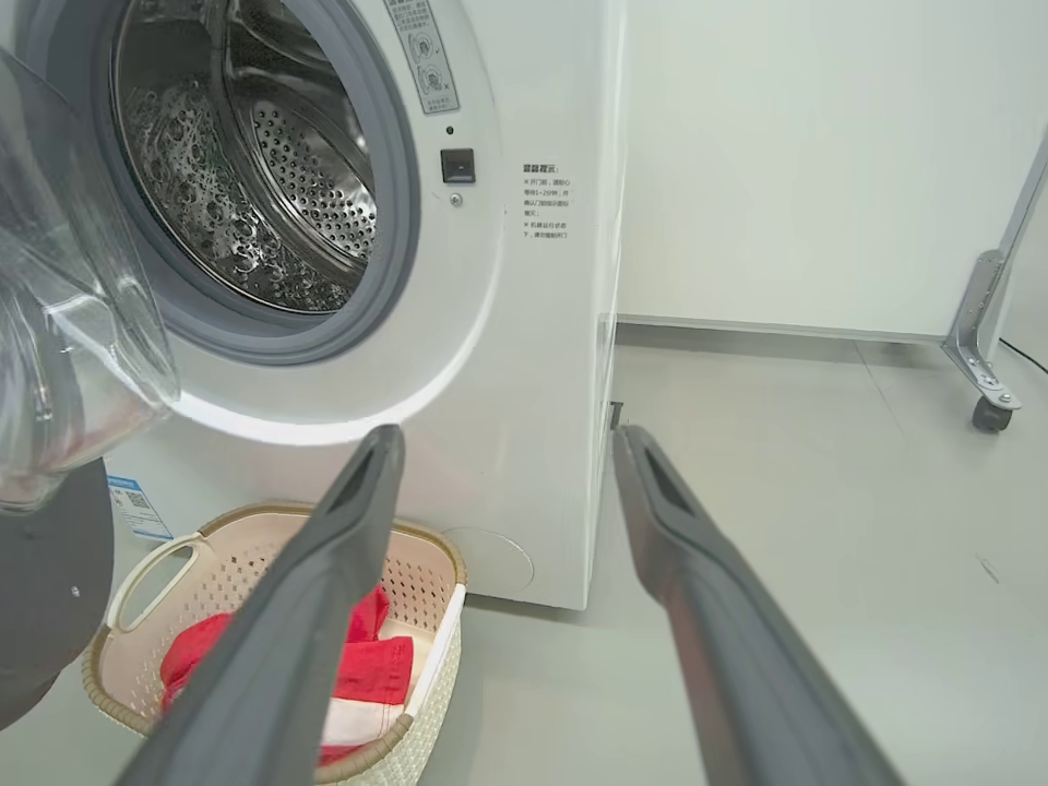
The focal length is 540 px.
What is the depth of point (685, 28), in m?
0.704
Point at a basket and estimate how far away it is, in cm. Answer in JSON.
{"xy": [238, 544], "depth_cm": 52.4}
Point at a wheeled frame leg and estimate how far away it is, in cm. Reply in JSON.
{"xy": [995, 407], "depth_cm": 73.0}
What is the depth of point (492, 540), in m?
0.494
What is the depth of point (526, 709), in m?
0.476
